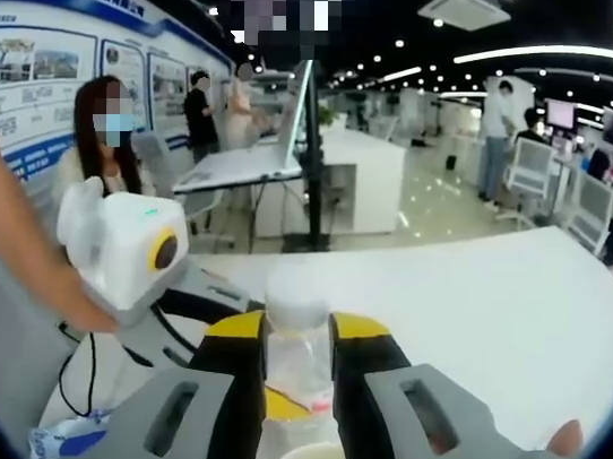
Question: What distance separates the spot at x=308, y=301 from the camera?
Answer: The spot at x=308, y=301 has a depth from the camera of 0.107 m.

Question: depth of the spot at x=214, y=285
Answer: Seen from the camera, the spot at x=214, y=285 lies at a depth of 0.173 m.

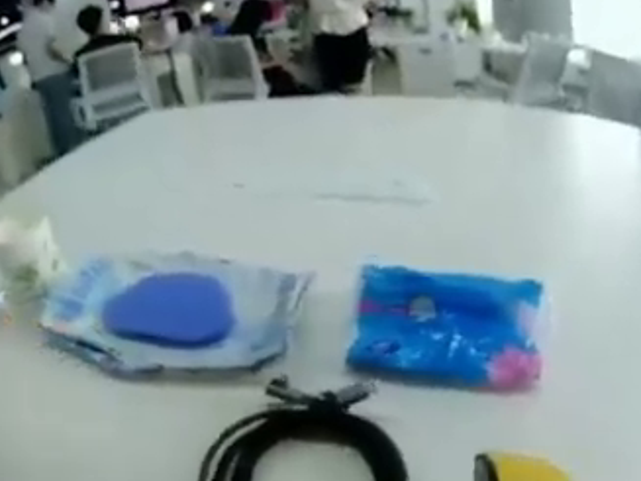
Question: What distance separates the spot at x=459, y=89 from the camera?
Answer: The spot at x=459, y=89 has a depth from the camera of 2.929 m.

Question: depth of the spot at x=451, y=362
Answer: Seen from the camera, the spot at x=451, y=362 lies at a depth of 0.245 m.

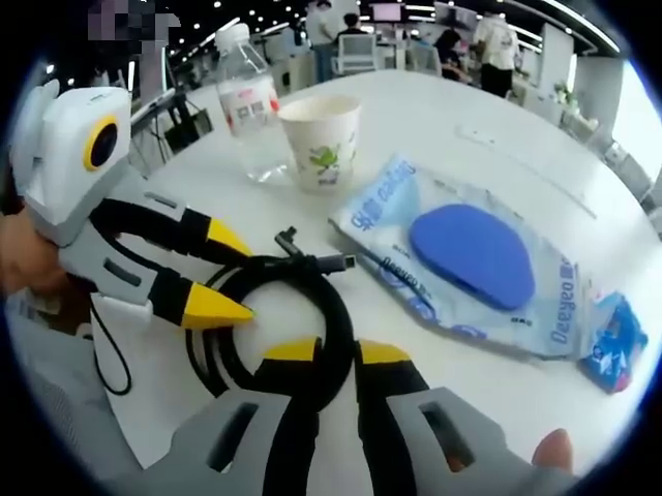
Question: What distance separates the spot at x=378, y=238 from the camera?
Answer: The spot at x=378, y=238 has a depth from the camera of 0.152 m.

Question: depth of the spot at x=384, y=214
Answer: Seen from the camera, the spot at x=384, y=214 lies at a depth of 0.164 m.

